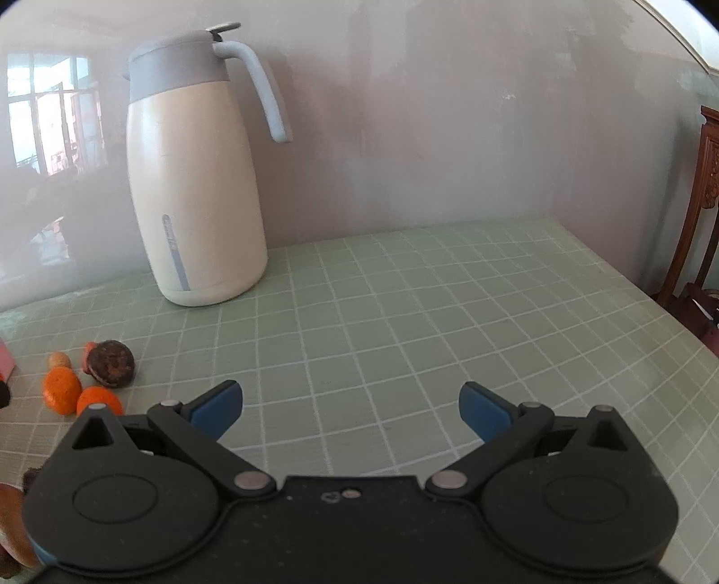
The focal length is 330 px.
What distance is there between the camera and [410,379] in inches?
9.12

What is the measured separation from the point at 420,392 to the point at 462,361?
45mm

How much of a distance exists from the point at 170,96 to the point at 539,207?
53.5cm

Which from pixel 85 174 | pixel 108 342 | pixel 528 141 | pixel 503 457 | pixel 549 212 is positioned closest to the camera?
pixel 503 457

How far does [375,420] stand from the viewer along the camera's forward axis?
20.5cm

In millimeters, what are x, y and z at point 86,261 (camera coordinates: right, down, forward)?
(-382, -63, 369)

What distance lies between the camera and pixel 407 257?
0.372 meters

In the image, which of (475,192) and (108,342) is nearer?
(108,342)

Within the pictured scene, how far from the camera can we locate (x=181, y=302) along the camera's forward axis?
30.4 cm

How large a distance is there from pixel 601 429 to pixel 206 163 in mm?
302

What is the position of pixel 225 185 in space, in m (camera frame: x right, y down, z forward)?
(-0.110, -0.104, 0.265)

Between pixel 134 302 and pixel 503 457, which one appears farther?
pixel 134 302

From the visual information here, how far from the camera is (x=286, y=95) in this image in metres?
0.330

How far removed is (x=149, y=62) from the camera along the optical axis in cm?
18.8

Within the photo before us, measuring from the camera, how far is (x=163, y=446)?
2.89 inches

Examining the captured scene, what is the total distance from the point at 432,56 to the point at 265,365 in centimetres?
40.5

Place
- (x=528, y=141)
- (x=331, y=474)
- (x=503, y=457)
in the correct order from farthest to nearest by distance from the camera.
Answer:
(x=528, y=141), (x=331, y=474), (x=503, y=457)

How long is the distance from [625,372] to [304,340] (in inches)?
10.91

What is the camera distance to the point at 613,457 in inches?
2.06

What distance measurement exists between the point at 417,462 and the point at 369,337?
11.5 cm

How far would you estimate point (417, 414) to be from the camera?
20.7cm

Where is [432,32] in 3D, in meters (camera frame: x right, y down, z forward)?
(0.101, -0.344, 0.309)

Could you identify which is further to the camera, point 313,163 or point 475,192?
point 475,192
